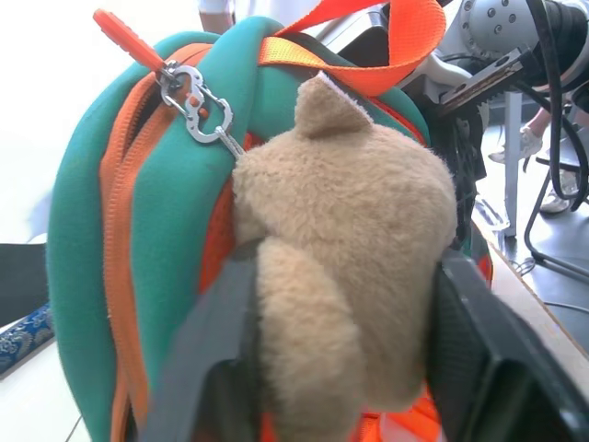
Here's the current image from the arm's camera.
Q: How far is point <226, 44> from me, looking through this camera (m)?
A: 0.117 metres
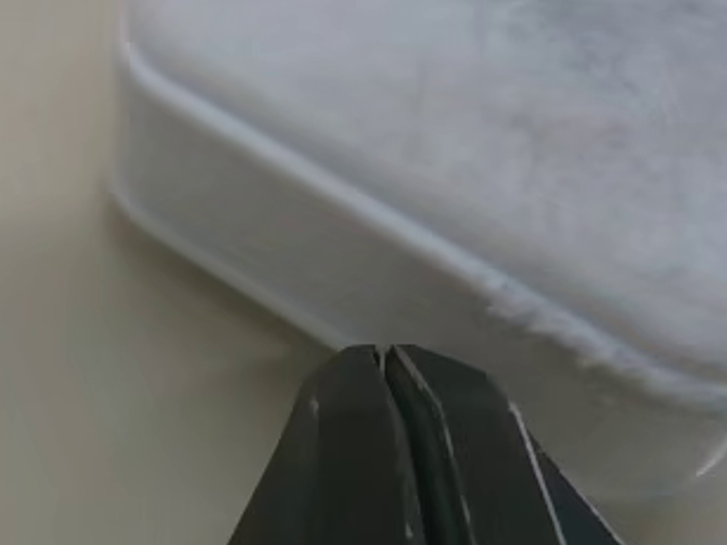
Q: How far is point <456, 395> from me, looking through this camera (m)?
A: 0.075 metres
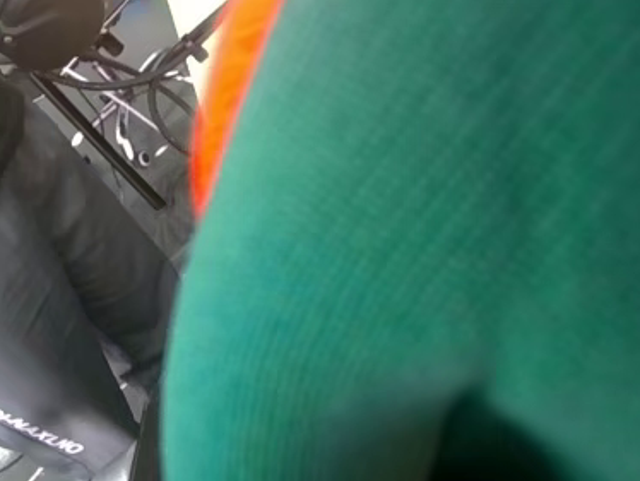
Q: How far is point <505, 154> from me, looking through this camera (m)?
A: 0.052 metres
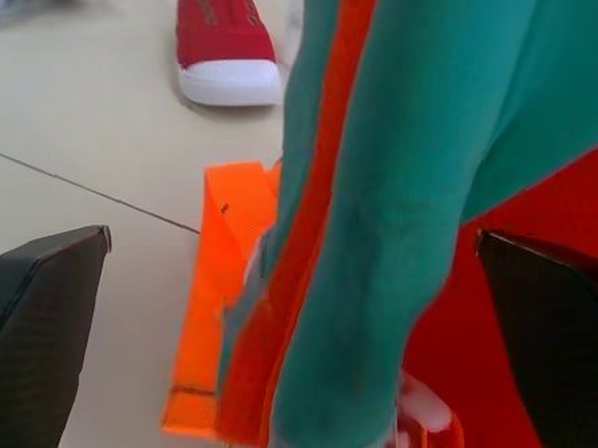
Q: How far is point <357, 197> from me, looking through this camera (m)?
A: 0.069 metres
